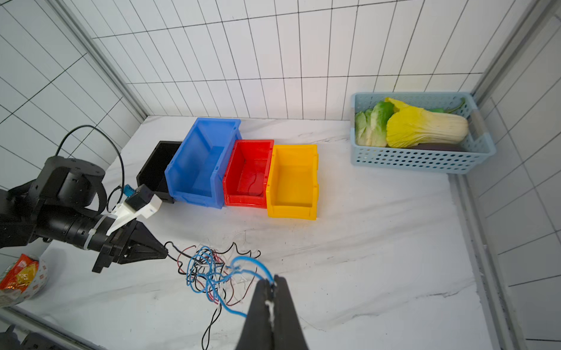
**How far from the camera would you say pixel (354, 245) is? Use centimeters. Just the number.**
46.4

**How far from the camera would you say pixel (169, 39) is? Use centimeters. Just the number.**
61.4

**How far from the camera would you say pixel (321, 36) is? Use centimeters. Just the number.**
52.2

**How far from the camera would you say pixel (504, 285) is? Use centimeters. Just the number.**
41.9

**How far from the camera would you say pixel (474, 159) is? Use centimeters. Just the number.**
47.7

